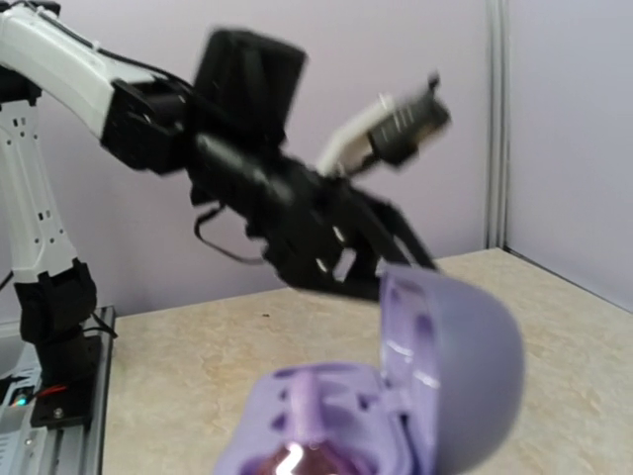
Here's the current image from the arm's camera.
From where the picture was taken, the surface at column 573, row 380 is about 52.1 centimeters away.
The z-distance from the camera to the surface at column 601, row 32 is 66.5 centimeters.
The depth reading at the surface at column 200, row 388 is 56.7 centimeters.
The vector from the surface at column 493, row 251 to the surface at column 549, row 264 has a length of 11.0 centimeters.
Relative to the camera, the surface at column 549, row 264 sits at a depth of 86.7 centimeters.
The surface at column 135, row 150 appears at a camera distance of 37.5 centimeters.
